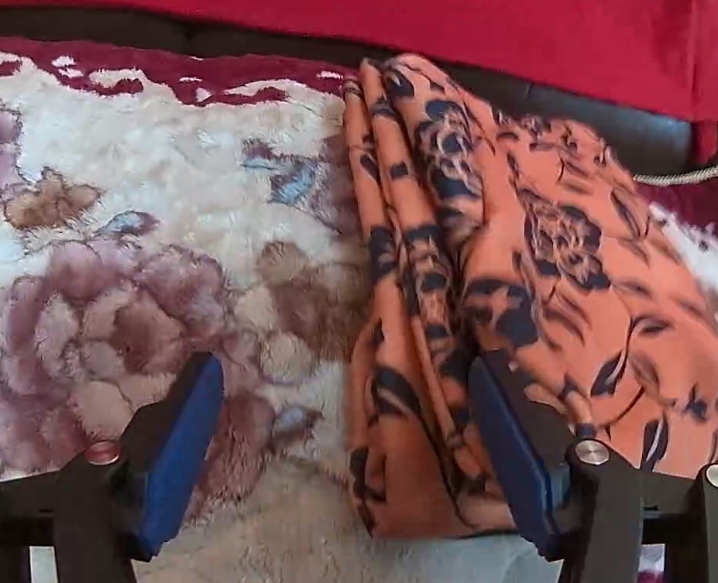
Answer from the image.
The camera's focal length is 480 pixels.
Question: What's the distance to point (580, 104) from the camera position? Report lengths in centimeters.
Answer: 44.5 centimeters

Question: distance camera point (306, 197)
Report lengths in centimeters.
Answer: 26.0 centimeters

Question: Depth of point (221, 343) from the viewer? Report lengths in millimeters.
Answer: 200 millimeters

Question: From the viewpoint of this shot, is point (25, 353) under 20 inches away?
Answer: Yes

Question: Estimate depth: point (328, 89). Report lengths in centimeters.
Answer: 31.6 centimeters

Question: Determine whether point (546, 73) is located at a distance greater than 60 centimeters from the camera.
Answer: No

